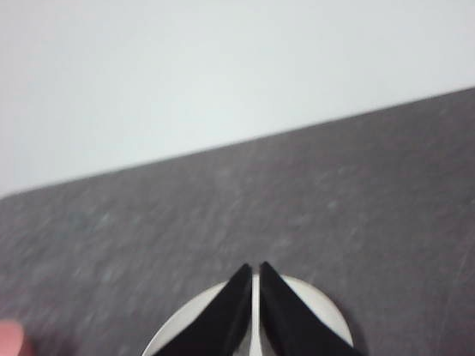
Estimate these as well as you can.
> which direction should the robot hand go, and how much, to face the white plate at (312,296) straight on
Right: 0.057 meters, down: 0.167 meters.
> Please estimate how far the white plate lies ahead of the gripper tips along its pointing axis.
0.207 meters.
